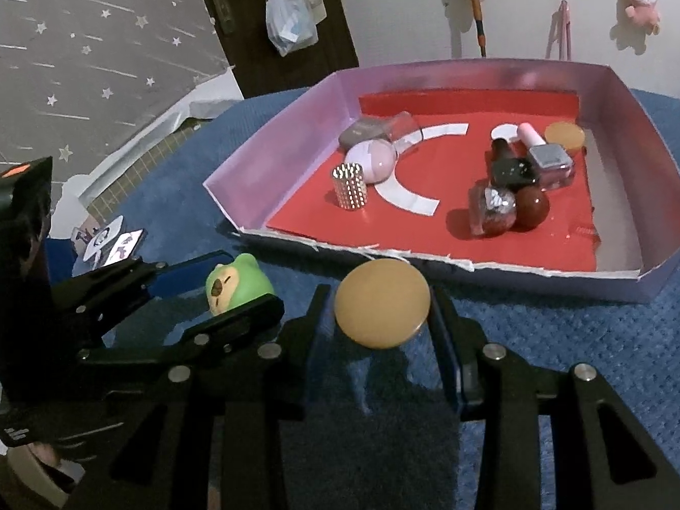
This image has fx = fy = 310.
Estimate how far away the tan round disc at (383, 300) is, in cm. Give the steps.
Real span: about 3.7 cm
Endpoints: (352, 339), (412, 265)
Apparent span = sqrt((412 - 352)^2 + (339 - 265)^2) = 95 px
Depth = focal length * real span / apparent span = 310 * 3.7 / 95 = 12.1 cm
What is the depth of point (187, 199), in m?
0.358
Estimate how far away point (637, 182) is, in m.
0.169
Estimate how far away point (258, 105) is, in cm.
57.0
